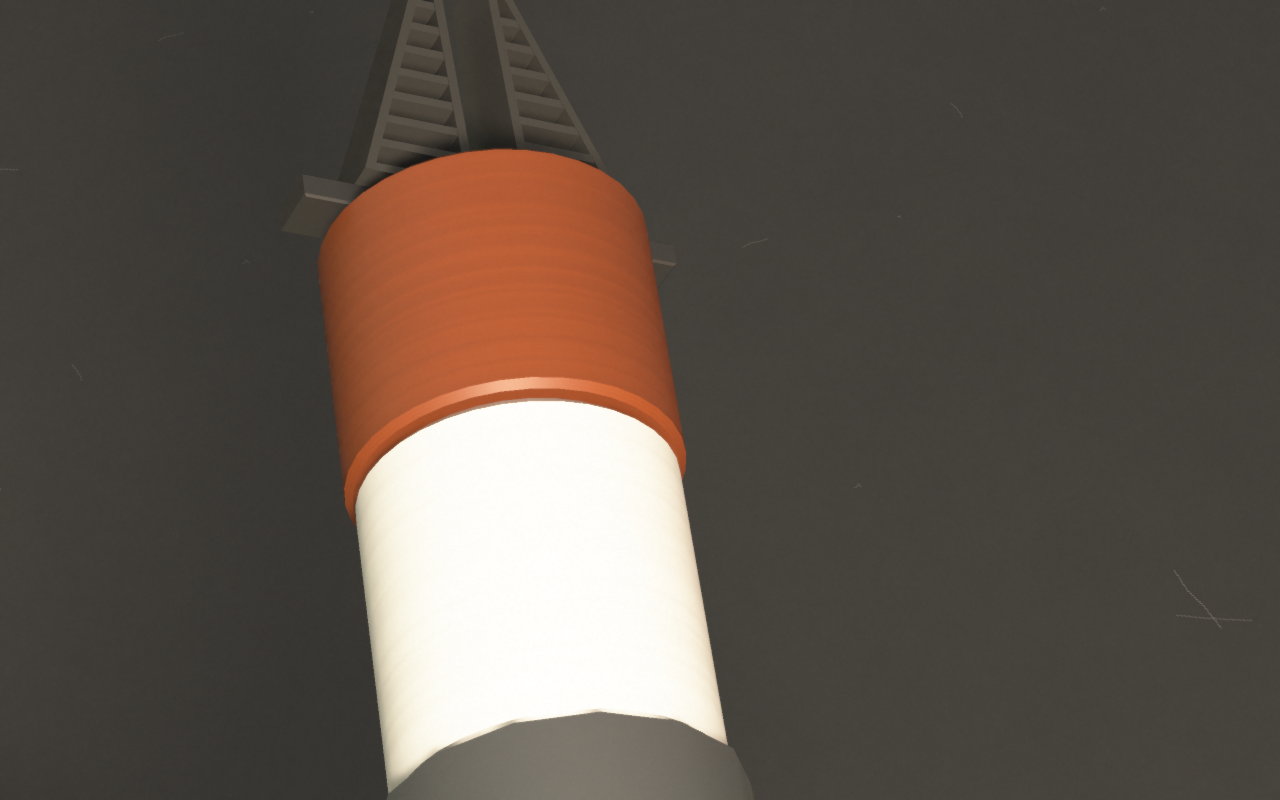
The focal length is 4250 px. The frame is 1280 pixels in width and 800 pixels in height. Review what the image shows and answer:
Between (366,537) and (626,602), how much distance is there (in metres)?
0.06

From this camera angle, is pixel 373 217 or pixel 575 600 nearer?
pixel 575 600

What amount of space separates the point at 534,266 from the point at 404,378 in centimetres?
3.6

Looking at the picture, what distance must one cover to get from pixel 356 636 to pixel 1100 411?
0.39 m

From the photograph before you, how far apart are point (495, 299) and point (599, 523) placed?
56 mm

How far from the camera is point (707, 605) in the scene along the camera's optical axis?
2.03 meters

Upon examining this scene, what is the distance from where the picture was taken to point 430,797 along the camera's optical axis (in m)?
0.81

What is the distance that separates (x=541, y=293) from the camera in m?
0.87

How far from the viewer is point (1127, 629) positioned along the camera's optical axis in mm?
2024

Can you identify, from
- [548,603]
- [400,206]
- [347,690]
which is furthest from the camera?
[347,690]

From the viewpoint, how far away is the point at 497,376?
85.2cm

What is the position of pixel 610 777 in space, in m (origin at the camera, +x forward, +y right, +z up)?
(0.797, -0.006, -0.071)

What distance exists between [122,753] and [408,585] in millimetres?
1171

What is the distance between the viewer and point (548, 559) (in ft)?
2.72

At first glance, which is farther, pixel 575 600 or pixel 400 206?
pixel 400 206

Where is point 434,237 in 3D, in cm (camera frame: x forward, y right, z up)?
(87.5, -4.2, 3.3)

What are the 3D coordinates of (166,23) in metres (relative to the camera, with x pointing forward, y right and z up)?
(2.248, -0.251, 0.199)

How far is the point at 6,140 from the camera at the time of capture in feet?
7.22

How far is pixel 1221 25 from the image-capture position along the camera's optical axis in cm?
224.4

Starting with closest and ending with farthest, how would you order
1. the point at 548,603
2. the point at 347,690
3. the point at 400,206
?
the point at 548,603 < the point at 400,206 < the point at 347,690

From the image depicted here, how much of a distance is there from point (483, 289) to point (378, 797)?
3.705 feet

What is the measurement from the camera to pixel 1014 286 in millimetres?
2144
